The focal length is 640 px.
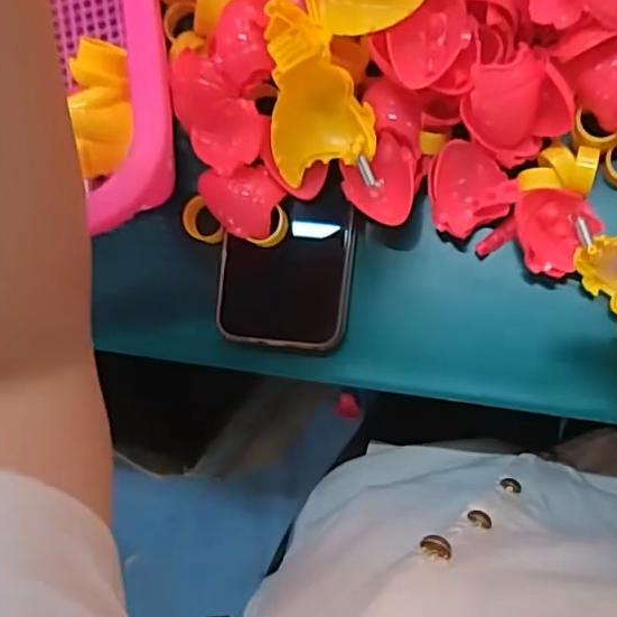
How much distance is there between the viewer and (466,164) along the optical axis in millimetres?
344

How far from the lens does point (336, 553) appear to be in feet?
1.03

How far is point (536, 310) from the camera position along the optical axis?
0.36 m

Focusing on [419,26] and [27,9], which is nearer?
[27,9]

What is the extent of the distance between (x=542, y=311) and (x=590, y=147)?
0.09m

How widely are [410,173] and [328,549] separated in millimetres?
200

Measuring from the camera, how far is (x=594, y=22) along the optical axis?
0.970 ft

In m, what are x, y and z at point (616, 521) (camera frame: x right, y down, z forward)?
(0.203, 0.139, 0.388)

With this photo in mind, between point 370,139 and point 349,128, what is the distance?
1.6 centimetres

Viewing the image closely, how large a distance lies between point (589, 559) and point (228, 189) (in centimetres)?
26.7

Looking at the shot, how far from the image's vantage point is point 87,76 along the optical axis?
380 mm

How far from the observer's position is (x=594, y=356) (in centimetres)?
34.7

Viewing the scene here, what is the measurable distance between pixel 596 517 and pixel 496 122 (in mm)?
250

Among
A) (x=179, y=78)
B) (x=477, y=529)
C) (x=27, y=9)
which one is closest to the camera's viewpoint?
(x=27, y=9)

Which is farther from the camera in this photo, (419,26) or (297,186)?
(297,186)

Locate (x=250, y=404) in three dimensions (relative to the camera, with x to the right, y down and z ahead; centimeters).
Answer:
(-6.8, 11.8, 78.7)

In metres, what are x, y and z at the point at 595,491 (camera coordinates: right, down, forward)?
(0.206, 0.131, 0.429)

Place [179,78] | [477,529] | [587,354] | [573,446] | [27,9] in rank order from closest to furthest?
[27,9]
[477,529]
[587,354]
[179,78]
[573,446]

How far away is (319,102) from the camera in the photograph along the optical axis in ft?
1.12

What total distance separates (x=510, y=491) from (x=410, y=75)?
24.1 cm

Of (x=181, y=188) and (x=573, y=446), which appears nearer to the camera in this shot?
(x=181, y=188)

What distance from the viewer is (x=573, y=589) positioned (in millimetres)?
241

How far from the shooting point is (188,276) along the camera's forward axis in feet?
1.31
